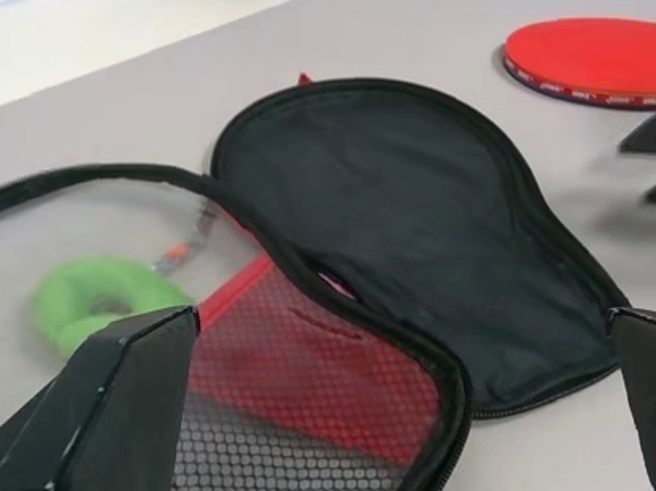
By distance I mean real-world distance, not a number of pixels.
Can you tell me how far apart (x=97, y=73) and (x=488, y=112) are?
0.28 meters

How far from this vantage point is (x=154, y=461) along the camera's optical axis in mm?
80

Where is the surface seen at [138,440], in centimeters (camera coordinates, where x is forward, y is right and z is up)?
(7.5, -2.3, -2.4)

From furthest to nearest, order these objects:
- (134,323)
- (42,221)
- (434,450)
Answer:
(42,221) → (434,450) → (134,323)

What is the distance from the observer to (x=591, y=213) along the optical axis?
333 millimetres

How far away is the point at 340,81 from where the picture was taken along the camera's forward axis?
0.42 meters

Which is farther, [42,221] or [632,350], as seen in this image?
[42,221]

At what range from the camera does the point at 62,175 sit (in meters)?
0.35

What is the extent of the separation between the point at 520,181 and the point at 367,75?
0.17 meters

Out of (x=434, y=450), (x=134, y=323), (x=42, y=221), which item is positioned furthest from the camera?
(x=42, y=221)

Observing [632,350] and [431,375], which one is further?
[431,375]

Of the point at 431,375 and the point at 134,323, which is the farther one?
the point at 431,375

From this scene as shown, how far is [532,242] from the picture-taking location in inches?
12.03

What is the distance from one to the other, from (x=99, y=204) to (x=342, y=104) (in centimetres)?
16.7

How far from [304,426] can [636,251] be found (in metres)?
0.20

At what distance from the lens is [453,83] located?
1.495 feet

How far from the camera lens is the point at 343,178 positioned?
35.1 cm

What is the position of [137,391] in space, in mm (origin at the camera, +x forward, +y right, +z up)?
(75, -23, -18)

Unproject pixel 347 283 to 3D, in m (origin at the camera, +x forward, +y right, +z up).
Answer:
(0.280, 0.009, -0.018)

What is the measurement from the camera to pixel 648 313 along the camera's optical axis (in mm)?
92

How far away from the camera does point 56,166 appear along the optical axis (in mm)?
354

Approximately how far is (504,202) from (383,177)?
6.8cm
